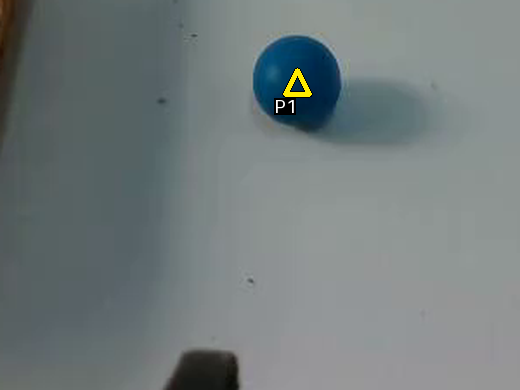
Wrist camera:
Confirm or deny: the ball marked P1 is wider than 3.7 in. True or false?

False.

